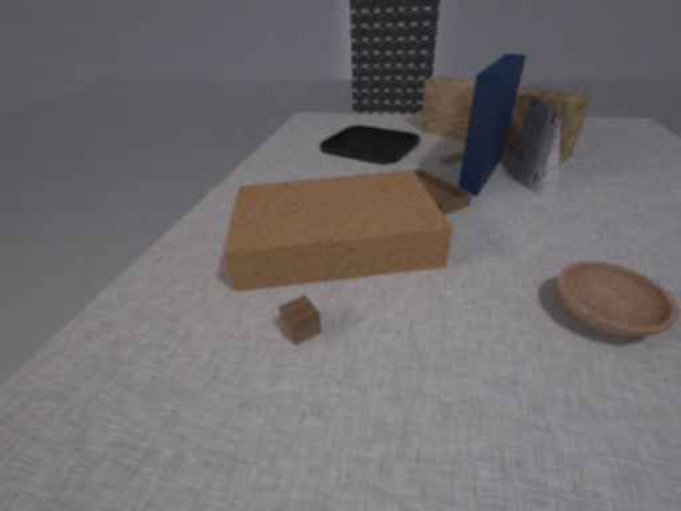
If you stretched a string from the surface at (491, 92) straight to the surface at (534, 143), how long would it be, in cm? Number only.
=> 13.1
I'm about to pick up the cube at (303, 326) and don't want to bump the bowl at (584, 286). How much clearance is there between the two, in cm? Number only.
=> 19.6
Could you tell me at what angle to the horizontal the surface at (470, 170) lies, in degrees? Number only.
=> 90
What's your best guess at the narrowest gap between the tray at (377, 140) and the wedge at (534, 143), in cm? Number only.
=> 15.6
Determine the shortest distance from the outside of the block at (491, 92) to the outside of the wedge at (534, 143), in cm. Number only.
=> 1.7
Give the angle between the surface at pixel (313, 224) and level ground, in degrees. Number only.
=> 0
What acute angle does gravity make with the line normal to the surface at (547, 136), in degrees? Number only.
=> 89
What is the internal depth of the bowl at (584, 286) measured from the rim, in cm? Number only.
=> 2.1
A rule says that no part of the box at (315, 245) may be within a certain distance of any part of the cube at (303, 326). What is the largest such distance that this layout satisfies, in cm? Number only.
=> 4.1
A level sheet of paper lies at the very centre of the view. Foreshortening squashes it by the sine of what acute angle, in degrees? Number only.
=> 37
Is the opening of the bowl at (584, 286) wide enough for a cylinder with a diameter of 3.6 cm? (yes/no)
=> Yes
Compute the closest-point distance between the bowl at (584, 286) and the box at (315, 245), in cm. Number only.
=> 9.3
